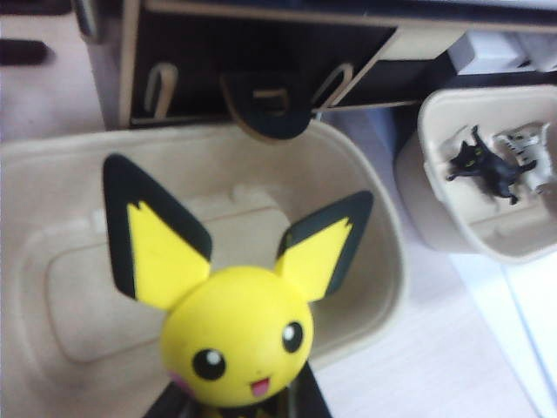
How far from the camera would you say the point at (485,388) is?
Answer:
244 millimeters, roughly.
Depth of the point at (55,326) from the viewer?
Answer:
About 168 millimeters from the camera.
Say the depth of the point at (16,114).
Answer:
Around 193 millimeters.
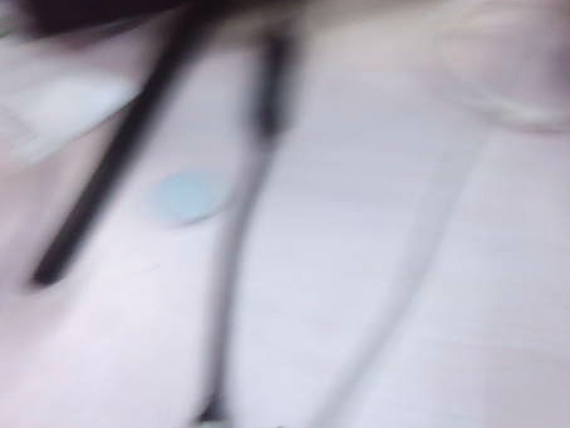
How far from the camera would you say the point at (426,80) is?
Answer:
352 millimeters, roughly.
Depth of the point at (6,60) from the viewer?
Answer:
About 362 millimeters from the camera.
Say the depth of the point at (334,216).
Answer:
Around 283 millimeters.
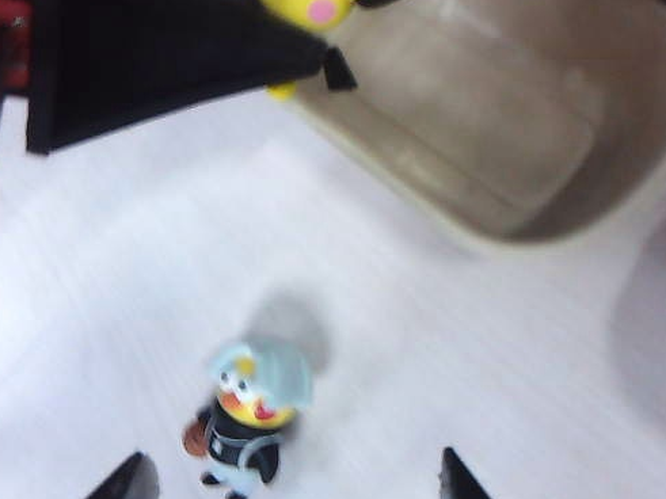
How far from the camera would you say the point at (373,212) is?
Answer:
277 millimeters, roughly.
Depth of the point at (250,129) from the viewer?
Answer:
About 308 millimeters from the camera.
Say the depth of the point at (425,421).
Answer:
Around 247 millimeters.
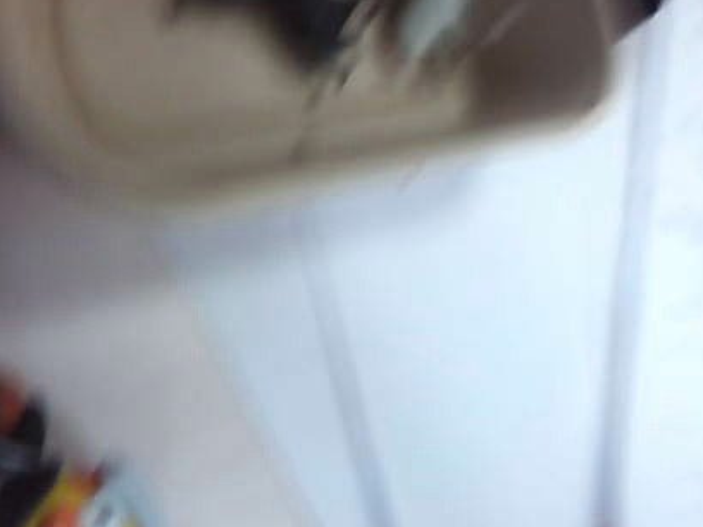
How far from the camera would you say the point at (264,417) is?
Answer:
213 millimeters, roughly.
Depth of the point at (116,188) from the viewer?
Answer:
About 157 millimeters from the camera.
Say the depth of the point at (188,250).
Answer:
Around 213 millimeters.
